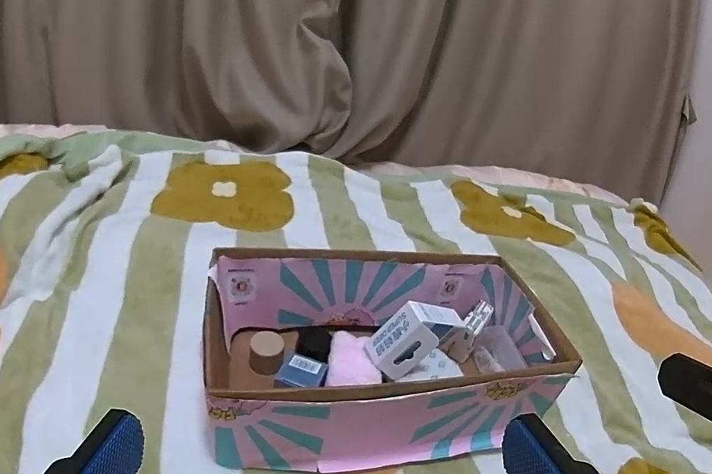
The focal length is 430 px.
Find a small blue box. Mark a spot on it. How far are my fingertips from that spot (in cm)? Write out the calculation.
Where the fingertips would meet: pixel (323, 403), depth ~ 13.1 cm
Small blue box: pixel (298, 371), depth ~ 37.2 cm
Forward = object depth - fingertip depth = 37.2 - 13.1 = 24.1 cm
Right of the fingertips ~ -2.2 cm
Down from the fingertips ~ 3.5 cm
Distance = sqrt(forward**2 + right**2 + down**2) = sqrt(24.1**2 + (-2.2)**2 + 3.5**2) = 24.5 cm
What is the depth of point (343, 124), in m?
0.93
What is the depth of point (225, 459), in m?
0.32
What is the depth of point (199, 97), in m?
0.91
